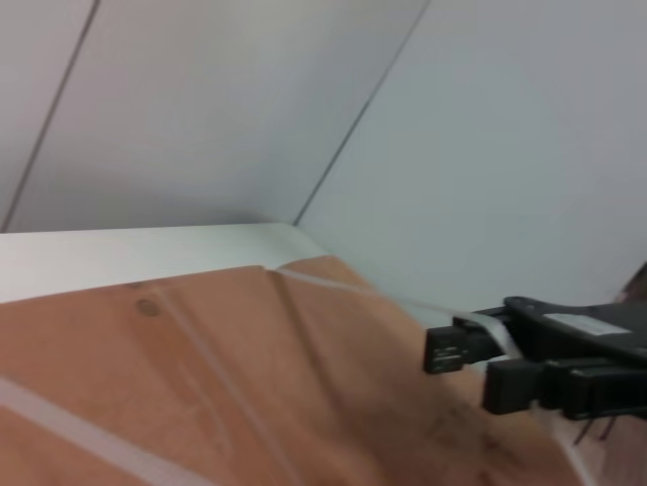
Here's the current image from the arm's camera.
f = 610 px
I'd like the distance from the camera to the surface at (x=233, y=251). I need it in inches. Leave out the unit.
27.9
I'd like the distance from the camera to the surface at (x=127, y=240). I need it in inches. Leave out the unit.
24.0
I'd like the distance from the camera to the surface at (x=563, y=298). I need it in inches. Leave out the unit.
28.4
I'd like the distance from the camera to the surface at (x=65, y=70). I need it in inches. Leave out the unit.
21.7
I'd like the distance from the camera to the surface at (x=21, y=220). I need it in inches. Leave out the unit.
24.2
